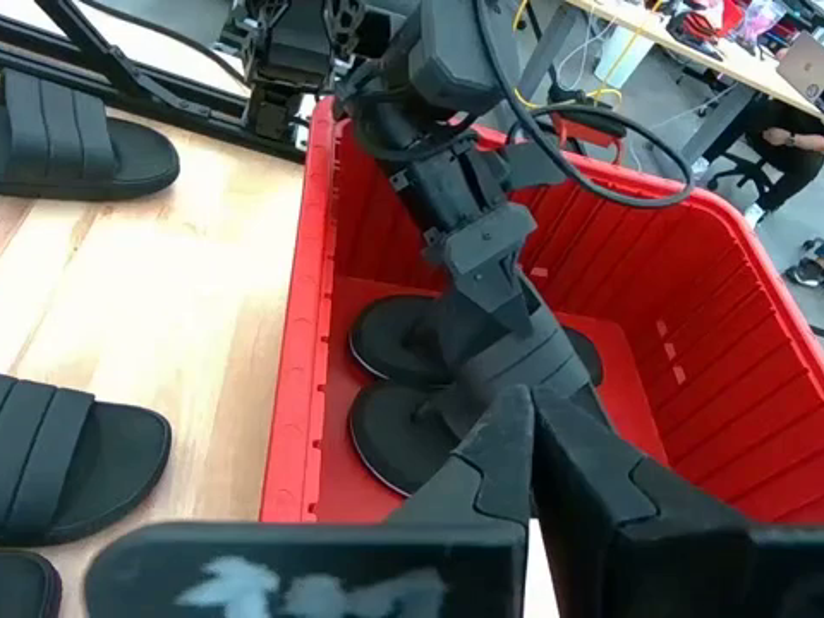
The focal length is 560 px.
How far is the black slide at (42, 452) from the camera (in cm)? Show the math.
True span ≈ 9.7 cm
Edge pixels: (33, 544), (49, 386)
Apparent span = √((49 − 33)² + (544 − 386)²) = 159 px
Distance from the camera = focal length × true span ÷ apparent span = 560 × 9.7 ÷ 159 = 34.2 cm
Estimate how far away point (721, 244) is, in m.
0.578
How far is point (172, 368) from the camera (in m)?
0.462
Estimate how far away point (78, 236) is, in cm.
49.7
